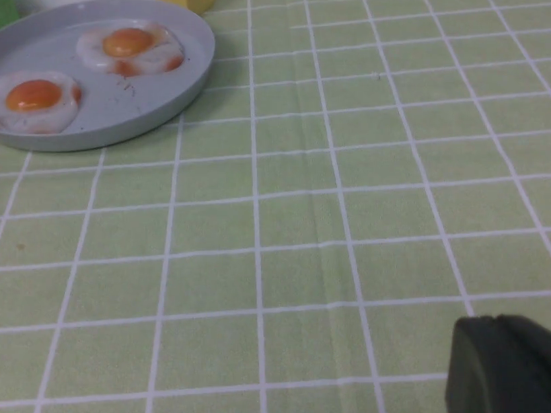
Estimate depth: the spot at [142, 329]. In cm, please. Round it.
28

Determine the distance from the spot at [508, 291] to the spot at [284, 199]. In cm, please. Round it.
13

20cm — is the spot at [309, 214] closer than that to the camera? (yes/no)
No.

